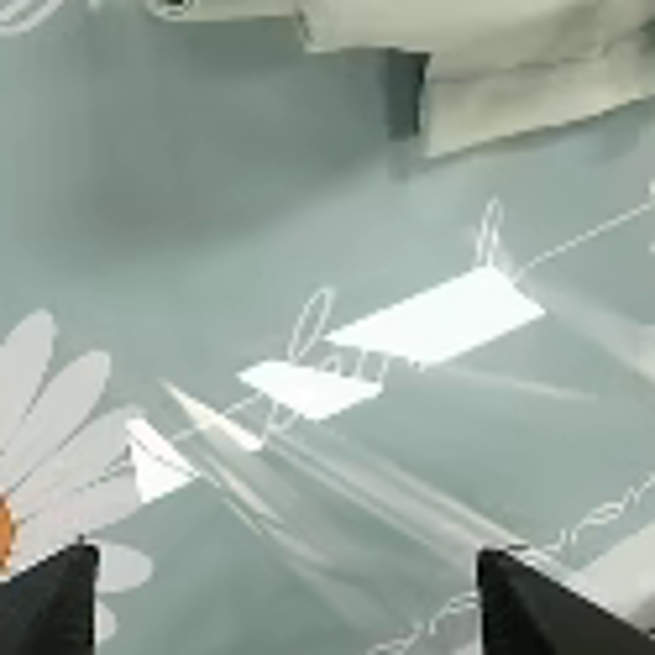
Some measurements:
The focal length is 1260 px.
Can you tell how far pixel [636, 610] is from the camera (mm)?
approx. 493 mm
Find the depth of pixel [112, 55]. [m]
approx. 0.286 m
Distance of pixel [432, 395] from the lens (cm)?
approx. 38.4 cm
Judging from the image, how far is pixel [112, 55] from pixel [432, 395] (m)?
approx. 0.151 m
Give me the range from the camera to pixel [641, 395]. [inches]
approx. 17.8 in
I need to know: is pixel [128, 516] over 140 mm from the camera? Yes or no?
yes
